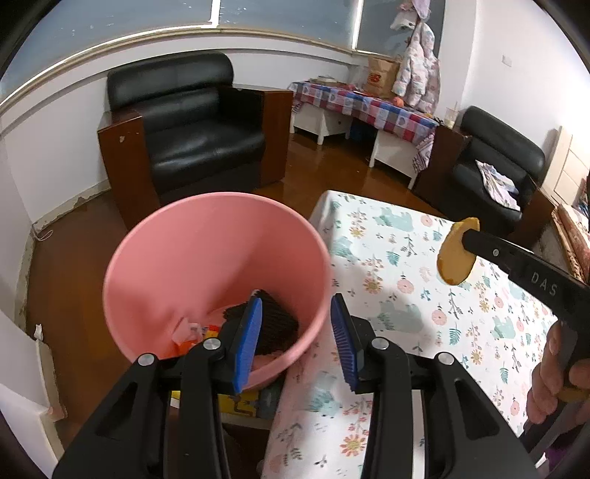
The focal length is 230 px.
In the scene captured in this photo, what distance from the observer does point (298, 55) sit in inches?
58.46

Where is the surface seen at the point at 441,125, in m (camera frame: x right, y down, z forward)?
(0.872, -0.702, 1.022)

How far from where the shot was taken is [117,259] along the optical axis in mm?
182

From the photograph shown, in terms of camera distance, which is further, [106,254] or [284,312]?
[106,254]

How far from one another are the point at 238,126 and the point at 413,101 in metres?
1.411

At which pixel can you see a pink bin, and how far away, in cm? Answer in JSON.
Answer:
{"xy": [207, 265], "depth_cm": 31.9}

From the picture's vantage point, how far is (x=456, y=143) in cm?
99.8

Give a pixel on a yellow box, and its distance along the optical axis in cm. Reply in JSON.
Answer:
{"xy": [240, 402], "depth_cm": 29.3}

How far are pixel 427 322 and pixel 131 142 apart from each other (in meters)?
0.945

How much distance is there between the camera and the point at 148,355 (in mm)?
65

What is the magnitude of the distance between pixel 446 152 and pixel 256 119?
43.71 inches

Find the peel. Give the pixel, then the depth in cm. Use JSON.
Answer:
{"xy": [456, 258], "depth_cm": 15.7}

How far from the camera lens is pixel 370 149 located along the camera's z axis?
1.941 m

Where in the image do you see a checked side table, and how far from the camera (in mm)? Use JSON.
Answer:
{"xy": [369, 107], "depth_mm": 1342}

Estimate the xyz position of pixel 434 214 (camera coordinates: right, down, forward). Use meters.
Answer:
(0.904, -0.182, 1.270)

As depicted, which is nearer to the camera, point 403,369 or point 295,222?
point 403,369

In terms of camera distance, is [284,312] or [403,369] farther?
[284,312]

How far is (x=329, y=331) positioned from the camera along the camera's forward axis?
0.191m

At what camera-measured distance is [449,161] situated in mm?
1088

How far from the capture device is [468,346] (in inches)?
7.37

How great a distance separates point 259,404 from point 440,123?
165.0cm
